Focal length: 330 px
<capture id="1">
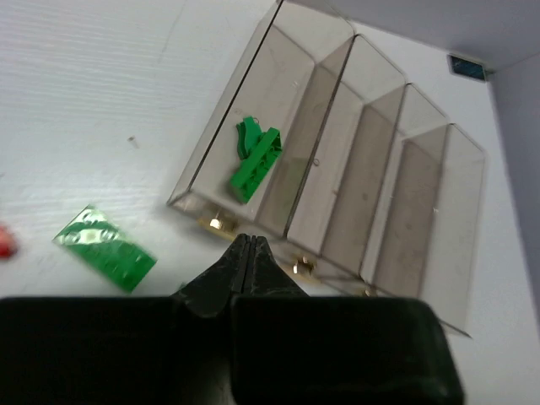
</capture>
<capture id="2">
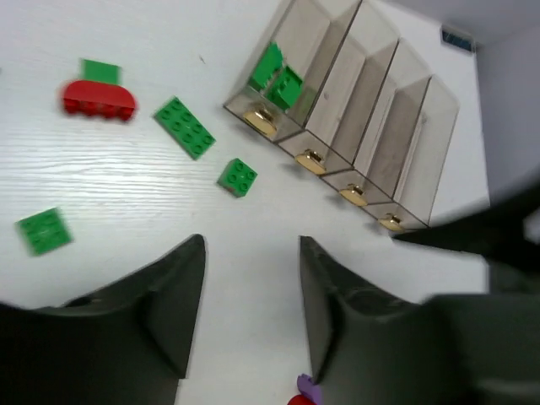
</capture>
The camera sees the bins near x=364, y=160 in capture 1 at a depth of 347 millimeters.
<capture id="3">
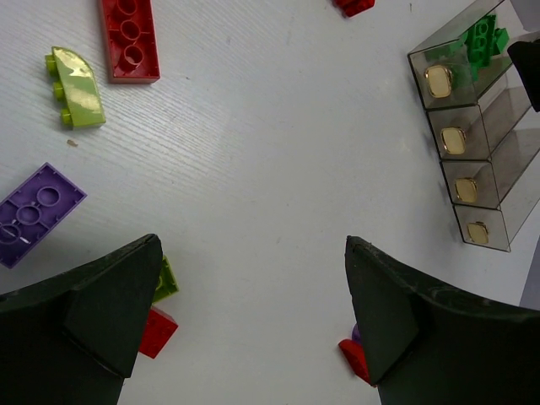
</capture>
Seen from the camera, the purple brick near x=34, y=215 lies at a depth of 209 millimeters.
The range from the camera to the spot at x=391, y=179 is 419 millimeters.
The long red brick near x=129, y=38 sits 225 millimeters from the camera.
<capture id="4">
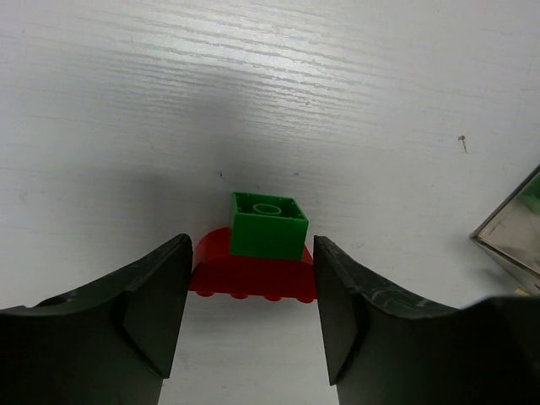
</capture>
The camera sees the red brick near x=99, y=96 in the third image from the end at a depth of 293 millimeters.
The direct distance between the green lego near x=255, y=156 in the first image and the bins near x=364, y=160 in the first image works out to 129 millimeters.
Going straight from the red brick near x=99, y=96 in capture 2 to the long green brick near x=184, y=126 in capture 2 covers 86 millimeters.
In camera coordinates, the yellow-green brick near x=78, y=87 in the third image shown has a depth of 204 millimeters.
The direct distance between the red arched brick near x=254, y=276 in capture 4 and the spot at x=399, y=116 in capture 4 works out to 105 millimeters.
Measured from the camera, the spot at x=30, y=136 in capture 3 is 219 millimeters away.
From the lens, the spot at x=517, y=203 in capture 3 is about 536 millimeters away.
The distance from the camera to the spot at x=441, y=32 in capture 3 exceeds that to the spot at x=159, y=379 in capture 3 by 124 millimeters.
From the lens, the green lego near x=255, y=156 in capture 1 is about 283 millimeters away.
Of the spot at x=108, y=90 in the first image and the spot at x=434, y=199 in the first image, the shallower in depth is the spot at x=108, y=90 in the first image.
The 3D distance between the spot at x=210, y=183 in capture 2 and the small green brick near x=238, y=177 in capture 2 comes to 32 millimeters.
